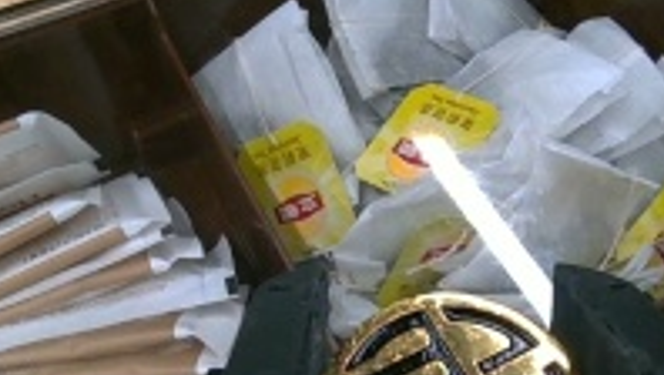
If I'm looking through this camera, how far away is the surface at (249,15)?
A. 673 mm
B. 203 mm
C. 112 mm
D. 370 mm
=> B
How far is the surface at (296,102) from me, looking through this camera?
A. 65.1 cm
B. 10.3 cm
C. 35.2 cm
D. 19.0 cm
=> D
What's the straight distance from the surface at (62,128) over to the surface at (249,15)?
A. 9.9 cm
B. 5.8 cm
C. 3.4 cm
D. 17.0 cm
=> B
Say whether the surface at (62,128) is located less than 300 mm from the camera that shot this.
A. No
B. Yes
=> B
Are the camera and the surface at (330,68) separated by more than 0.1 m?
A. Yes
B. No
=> A
